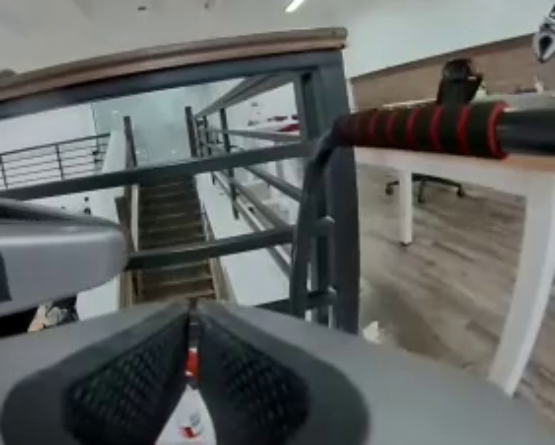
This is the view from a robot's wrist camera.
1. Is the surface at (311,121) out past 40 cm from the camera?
yes
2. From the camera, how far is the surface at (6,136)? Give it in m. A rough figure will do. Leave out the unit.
4.60
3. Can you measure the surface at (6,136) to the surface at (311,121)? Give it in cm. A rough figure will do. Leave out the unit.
733
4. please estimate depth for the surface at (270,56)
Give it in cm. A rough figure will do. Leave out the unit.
53
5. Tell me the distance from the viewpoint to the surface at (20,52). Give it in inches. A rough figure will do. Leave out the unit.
151
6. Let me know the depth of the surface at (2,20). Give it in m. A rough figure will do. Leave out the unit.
3.10
